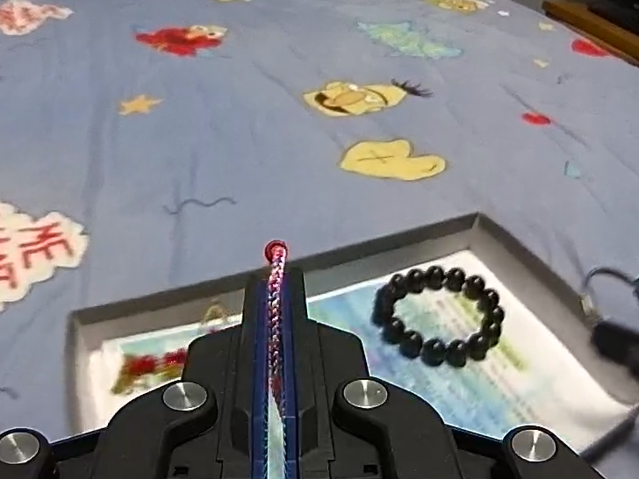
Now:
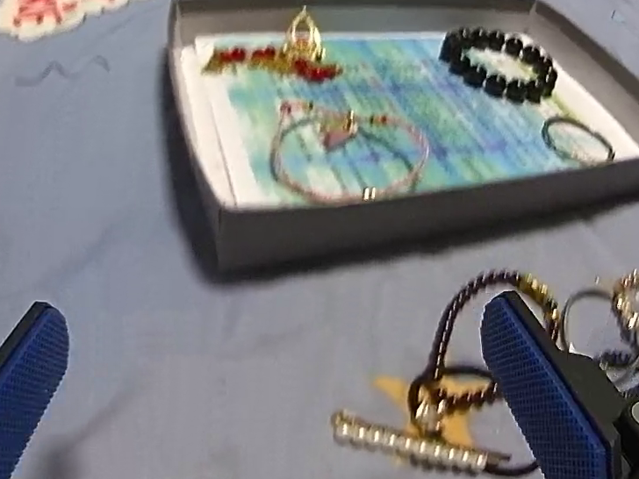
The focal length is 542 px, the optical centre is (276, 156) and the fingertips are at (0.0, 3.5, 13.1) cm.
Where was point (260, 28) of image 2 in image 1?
[169, 324]
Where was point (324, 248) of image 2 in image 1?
out of view
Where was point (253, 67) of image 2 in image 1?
[166, 379]
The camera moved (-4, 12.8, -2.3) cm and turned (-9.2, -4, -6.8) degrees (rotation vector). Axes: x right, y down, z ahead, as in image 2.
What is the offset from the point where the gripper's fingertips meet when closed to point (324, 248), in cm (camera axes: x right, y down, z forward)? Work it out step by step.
Match in image 1: out of view, so can't triangulate
Estimated depth ≈ 21.5 cm
Right of the camera = (x - centre x) × depth / focal length = (324 - 276) × 21.5 / 542 = 1.9 cm
Down from the camera = (y - centre y) × depth / focal length = (248 - 156) × 21.5 / 542 = 3.6 cm
From the fingertips = (right, down, depth) - fingertips = (1.9, 3.6, 21.5) - (0.0, 3.5, 13.1) = (1.9, 0.1, 8.4) cm
Between the fingers? no
